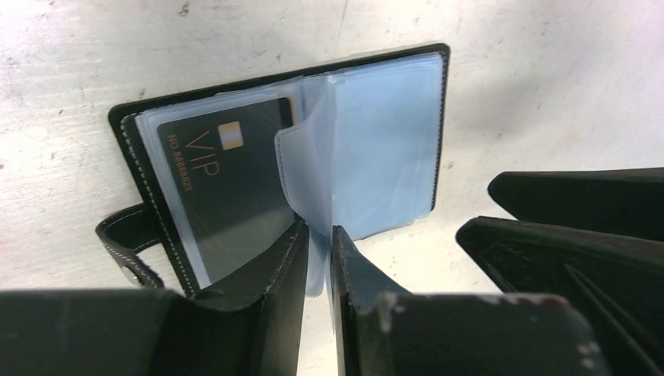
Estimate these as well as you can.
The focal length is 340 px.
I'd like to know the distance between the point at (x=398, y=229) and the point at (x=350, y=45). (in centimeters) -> roughly 12.5 cm
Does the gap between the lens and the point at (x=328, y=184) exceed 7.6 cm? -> yes
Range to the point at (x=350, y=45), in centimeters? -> Depth: 15.3 cm.
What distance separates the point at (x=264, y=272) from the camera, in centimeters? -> 8.9 cm from the camera.
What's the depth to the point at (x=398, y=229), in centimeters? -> About 22.9 cm.
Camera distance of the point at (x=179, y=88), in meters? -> Close to 0.130 m.
